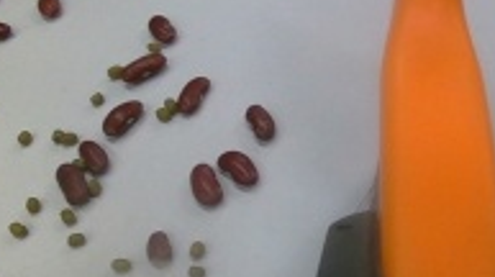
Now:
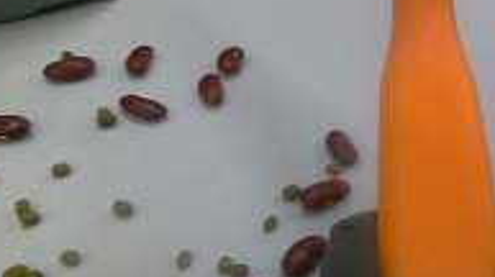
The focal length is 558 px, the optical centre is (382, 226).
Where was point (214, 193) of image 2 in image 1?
[50, 86]
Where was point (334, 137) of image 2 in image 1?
[153, 22]
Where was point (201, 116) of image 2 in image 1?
[42, 29]
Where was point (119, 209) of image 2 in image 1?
out of view
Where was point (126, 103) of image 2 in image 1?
out of view
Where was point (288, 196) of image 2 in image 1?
[111, 76]
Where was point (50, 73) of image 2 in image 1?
out of view
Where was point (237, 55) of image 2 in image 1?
out of view
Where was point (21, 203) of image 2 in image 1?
out of view
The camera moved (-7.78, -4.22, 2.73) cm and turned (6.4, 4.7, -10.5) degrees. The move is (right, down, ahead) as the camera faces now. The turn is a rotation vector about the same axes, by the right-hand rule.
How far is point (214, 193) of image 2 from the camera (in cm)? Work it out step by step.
Same point in image 1: (50, 86)
Lens distortion: small
Corrected for the turn = (50, 86) rotated by (-6.4, -4.7, 10.5) degrees = (22, 82)
Disparity in x = 22 - 214 = -192 px
Pixels from centre = 22 - 382 = -360 px
Depth = (focal length * move right - pixels from centre * move ahead) / disparity = (558 * (-7.78) - (-360) * 2.73) / (-192) = (-4341.24 - (-982.8)) / (-192) = -3358.44 / (-192) = 17.5 cm
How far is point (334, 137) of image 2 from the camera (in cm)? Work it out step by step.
Same point in image 1: (153, 22)
Lens distortion: small
Corrected for the turn = (153, 22) rotated by (-6.4, -4.7, 10.5) degrees = (144, 42)
Disparity in x = 144 - 334 = -190 px
Pixels from centre = 144 - 382 = -238 px
Depth = (focal length * move right - pixels from centre * move ahead) / disparity = (558 * (-7.78) - (-238) * 2.73) / (-190) = (-4341.24 - (-649.74)) / (-190) = -3691.5 / (-190) = 19.4 cm
